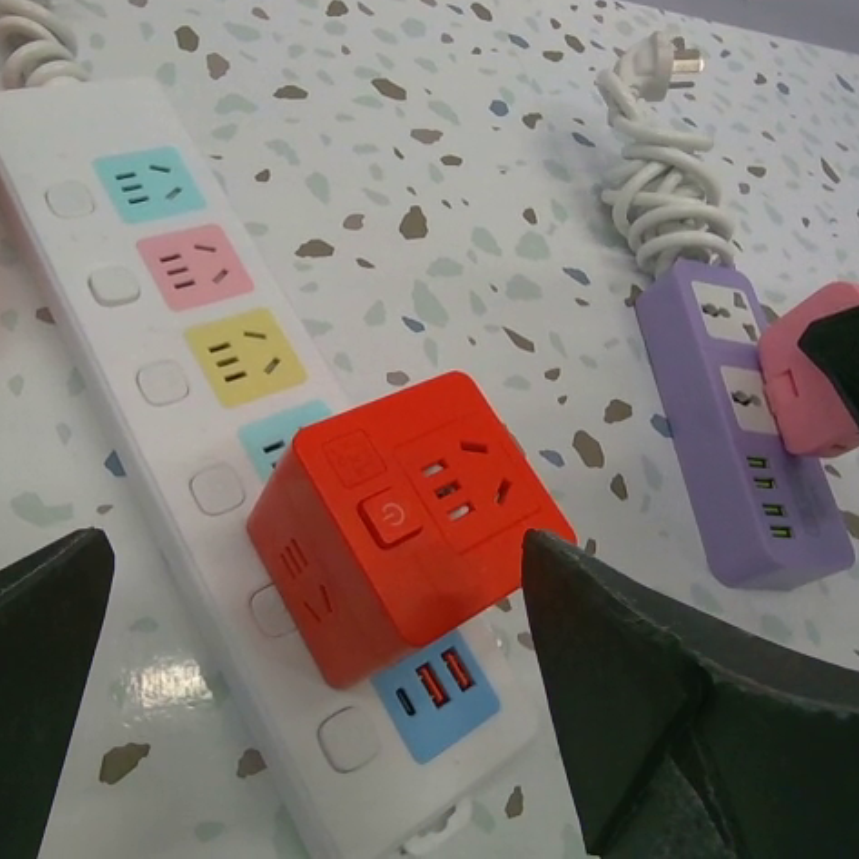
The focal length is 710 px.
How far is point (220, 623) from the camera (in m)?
0.204
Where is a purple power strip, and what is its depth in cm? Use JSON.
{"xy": [770, 527], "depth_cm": 28.5}
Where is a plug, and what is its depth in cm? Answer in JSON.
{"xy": [658, 64], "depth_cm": 36.5}
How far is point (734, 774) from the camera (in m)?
0.067
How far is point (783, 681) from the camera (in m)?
0.072
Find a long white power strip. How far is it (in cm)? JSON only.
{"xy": [189, 342], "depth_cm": 24.5}
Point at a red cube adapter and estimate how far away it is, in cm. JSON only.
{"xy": [396, 509], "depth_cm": 16.9}
